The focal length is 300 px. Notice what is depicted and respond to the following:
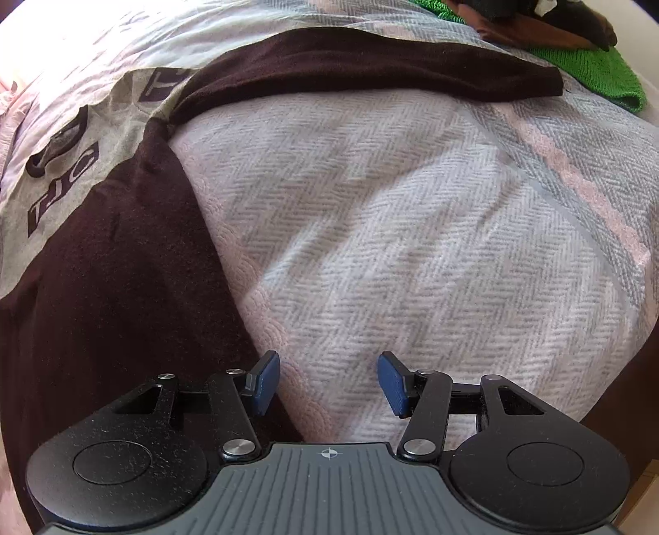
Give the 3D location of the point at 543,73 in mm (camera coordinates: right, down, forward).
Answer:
(225, -215, 202)

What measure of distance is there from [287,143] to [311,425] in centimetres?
18.4

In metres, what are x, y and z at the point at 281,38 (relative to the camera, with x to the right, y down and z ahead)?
(-0.045, -0.243, 0.235)

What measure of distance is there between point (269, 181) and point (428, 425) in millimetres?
179

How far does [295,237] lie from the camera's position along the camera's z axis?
0.612ft

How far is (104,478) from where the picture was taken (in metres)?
0.037

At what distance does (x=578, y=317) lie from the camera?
5.39 inches

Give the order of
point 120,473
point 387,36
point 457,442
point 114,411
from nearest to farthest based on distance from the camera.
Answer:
point 120,473 < point 114,411 < point 457,442 < point 387,36

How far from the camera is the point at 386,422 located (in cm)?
14.3

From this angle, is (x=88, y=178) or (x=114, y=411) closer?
(x=114, y=411)

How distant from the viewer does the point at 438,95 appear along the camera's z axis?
0.213 metres

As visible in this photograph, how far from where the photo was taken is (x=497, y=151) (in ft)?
0.629

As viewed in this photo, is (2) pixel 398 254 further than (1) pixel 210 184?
No

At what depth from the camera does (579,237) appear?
156 mm

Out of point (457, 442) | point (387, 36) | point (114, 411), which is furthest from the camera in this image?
point (387, 36)

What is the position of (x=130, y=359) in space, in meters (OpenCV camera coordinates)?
(-0.129, 0.052, 0.168)

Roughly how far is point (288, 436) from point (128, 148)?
31.7 centimetres

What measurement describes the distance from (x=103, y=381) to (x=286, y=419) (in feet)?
0.443

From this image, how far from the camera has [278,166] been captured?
20.0 centimetres

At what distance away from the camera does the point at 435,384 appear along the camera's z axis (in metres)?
0.085

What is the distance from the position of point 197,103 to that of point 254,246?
0.526ft

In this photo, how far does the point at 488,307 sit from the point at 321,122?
0.564 ft

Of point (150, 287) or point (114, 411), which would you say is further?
point (150, 287)
